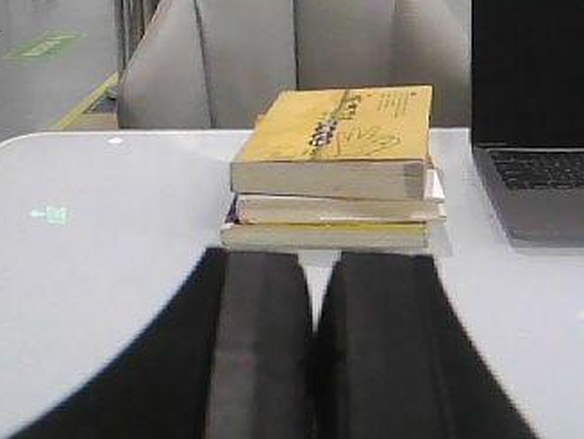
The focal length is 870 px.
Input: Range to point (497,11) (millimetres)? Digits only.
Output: 796
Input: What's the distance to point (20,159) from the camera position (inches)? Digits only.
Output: 33.6
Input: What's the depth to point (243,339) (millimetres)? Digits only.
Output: 97
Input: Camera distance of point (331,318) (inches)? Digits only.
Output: 4.1
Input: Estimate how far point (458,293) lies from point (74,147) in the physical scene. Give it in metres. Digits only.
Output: 0.459
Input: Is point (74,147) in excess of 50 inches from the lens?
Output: No
